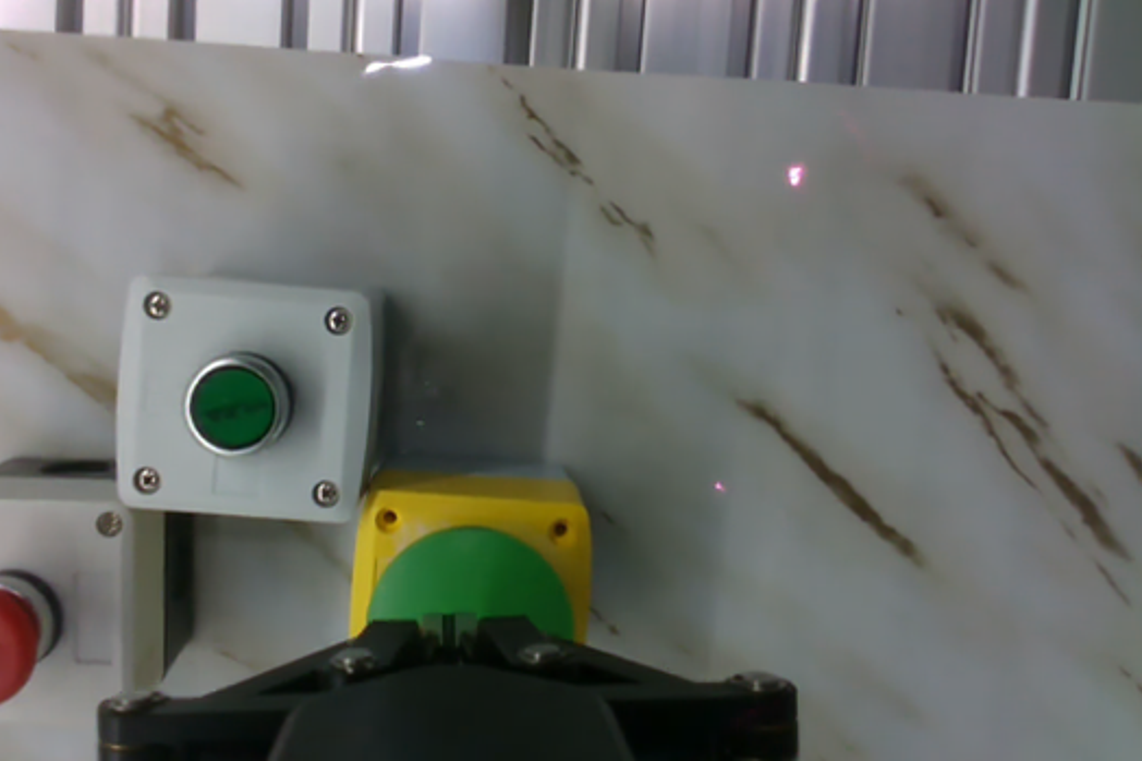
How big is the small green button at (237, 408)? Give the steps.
Real span: about 2.4 cm
Endpoints: (188, 408), (275, 408)
Apparent span = 275 - 188 = 87 px
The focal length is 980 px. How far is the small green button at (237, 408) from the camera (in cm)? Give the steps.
Depth = focal length * real span / apparent span = 980 * 2.4 / 87 = 27.0 cm
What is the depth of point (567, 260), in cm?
35.6
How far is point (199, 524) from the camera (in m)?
0.363
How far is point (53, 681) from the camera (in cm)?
29.7
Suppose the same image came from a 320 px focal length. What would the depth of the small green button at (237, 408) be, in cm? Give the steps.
Depth = focal length * real span / apparent span = 320 * 2.4 / 87 = 8.8 cm
